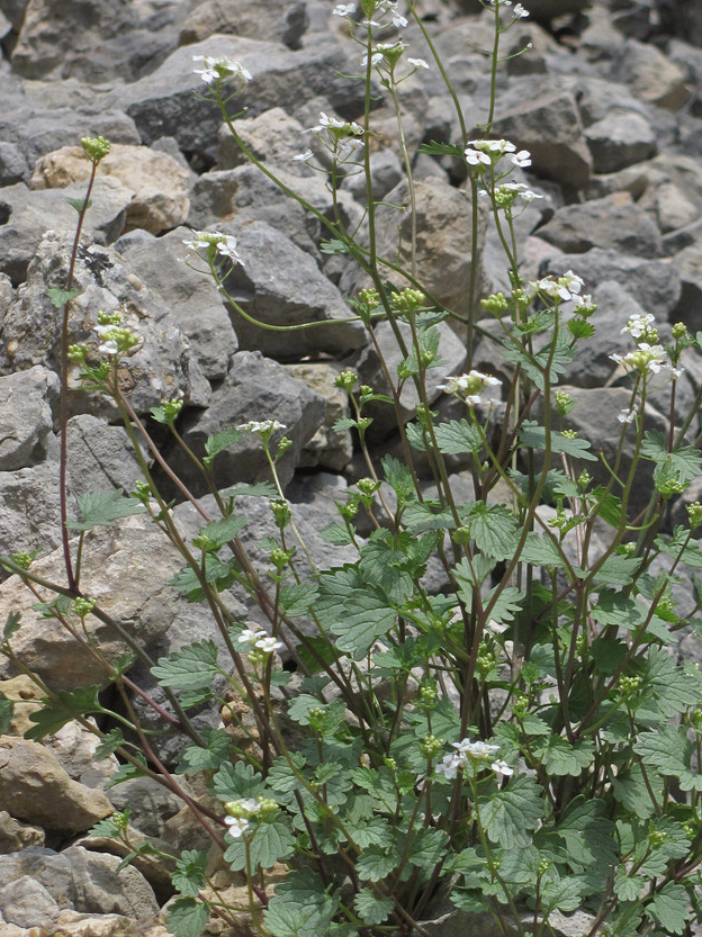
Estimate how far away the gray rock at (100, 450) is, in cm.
379.5
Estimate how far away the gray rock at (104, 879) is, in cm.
296.1
